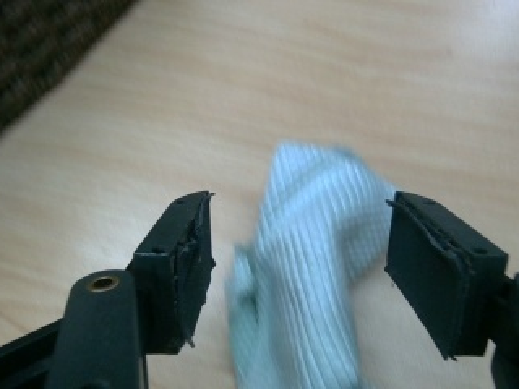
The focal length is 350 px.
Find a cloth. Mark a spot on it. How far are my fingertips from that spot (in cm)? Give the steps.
Where the fingertips would meet: pixel (298, 214), depth ≈ 11.2 cm
Cloth: pixel (320, 240), depth ≈ 11.0 cm
Ahead = object depth - fingertip depth = 11.0 - 11.2 = -0.2 cm
Right of the fingertips ≈ 0.7 cm
Down from the fingertips ≈ 0.8 cm
Total distance = sqrt(ahead^2 + right^2 + down^2) = sqrt((-0.2)^2 + 0.7^2 + 0.8^2) = 1.1 cm
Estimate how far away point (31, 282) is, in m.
0.145
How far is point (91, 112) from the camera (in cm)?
19.7
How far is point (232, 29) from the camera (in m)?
0.241
